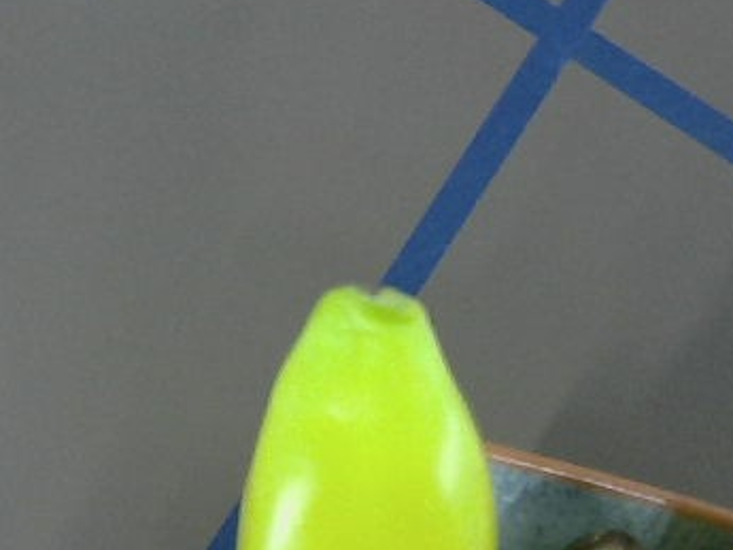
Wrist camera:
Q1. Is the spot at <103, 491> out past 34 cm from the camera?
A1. No

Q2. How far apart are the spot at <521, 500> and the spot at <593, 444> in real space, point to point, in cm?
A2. About 7.1 cm

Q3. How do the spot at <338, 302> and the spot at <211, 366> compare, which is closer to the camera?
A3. The spot at <338, 302>

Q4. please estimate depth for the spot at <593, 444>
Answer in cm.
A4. About 26.5 cm

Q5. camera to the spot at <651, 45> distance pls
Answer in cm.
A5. About 27.9 cm

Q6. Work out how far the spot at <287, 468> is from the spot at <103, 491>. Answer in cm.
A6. About 15.1 cm

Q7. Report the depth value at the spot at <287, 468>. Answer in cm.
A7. About 11.6 cm

